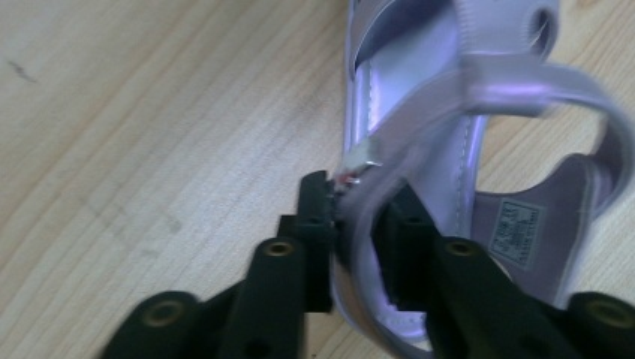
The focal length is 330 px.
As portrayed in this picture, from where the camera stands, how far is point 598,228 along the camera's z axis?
136 mm

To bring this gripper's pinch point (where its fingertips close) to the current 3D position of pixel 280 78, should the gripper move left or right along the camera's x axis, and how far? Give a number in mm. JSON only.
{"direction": "left", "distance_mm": 26}

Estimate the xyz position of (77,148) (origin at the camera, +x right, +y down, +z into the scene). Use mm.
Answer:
(-108, -14, 145)

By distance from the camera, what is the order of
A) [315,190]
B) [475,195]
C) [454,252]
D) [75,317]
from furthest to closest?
[75,317]
[475,195]
[315,190]
[454,252]

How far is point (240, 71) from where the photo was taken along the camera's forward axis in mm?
144

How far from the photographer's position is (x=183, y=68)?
14.4cm

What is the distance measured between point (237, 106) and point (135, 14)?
0.209 feet

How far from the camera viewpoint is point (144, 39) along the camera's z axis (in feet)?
0.477

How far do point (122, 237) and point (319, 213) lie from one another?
4.26 inches

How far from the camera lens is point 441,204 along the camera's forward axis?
11.9cm

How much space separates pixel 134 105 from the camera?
0.145m

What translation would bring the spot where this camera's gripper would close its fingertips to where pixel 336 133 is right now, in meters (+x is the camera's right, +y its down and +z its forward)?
(-0.002, -0.027, 0.028)

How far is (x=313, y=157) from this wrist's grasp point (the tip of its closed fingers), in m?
0.035

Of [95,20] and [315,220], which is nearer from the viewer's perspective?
[315,220]

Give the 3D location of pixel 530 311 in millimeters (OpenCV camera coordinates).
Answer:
(35, 22, 53)

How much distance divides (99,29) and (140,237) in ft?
0.315

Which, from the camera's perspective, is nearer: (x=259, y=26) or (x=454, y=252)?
(x=454, y=252)

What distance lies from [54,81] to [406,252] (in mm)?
168

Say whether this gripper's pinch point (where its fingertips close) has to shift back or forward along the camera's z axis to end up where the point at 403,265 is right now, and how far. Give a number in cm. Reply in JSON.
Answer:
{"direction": "back", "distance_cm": 3.7}

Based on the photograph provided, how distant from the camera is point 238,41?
0.144 meters

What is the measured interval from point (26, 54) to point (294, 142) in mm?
129

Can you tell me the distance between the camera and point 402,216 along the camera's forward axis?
0.255 feet

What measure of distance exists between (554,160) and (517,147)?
0.056ft

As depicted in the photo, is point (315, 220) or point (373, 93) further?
point (373, 93)

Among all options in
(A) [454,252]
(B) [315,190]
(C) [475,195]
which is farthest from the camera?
(C) [475,195]

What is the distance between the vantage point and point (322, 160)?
0.141 meters

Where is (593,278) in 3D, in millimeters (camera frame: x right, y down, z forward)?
(116, 42, 136)
